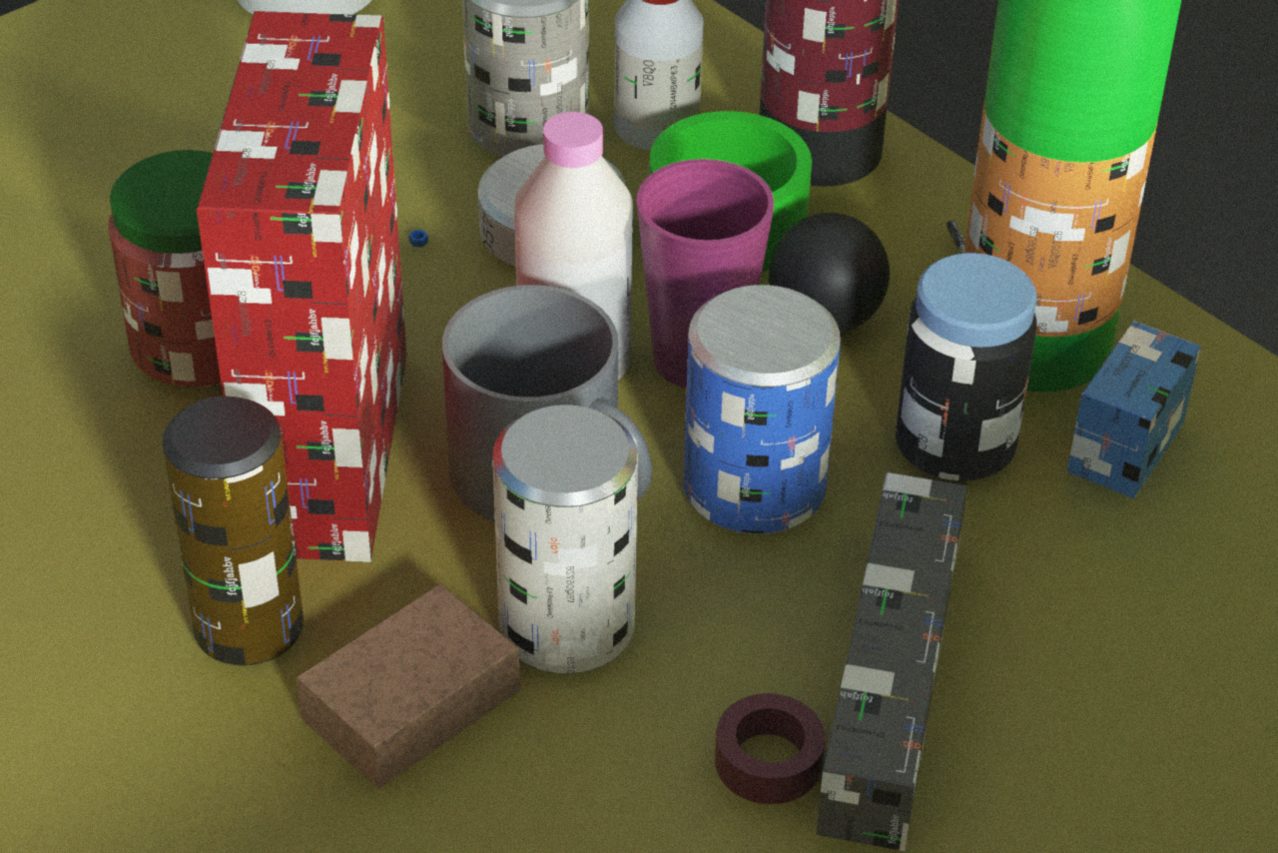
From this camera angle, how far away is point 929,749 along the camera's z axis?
1.13 m

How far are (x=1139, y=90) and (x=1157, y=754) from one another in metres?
0.32

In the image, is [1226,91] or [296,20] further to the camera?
[1226,91]

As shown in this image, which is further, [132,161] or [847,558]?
[132,161]

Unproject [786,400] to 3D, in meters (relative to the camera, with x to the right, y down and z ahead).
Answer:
(0.071, -0.013, 1.164)

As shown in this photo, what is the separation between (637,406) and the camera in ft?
4.27

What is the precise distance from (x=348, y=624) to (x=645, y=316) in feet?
0.90

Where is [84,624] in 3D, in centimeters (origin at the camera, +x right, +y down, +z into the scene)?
(-27.1, 9.7, 118.1)

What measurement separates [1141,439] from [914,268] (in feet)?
0.70

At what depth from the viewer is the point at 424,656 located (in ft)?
3.70

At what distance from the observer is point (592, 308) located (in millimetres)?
1225

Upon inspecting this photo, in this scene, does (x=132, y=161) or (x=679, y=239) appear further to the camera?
(x=132, y=161)

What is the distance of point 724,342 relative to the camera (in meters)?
1.17

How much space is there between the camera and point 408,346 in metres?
1.33

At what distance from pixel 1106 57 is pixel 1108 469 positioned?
219 mm

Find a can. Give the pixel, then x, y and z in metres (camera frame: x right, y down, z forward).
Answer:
[566,537], at (-0.033, 0.050, 1.093)

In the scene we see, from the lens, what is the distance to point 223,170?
42.64 inches

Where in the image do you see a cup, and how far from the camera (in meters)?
(692, 264), 1.240 meters

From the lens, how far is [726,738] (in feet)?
3.64
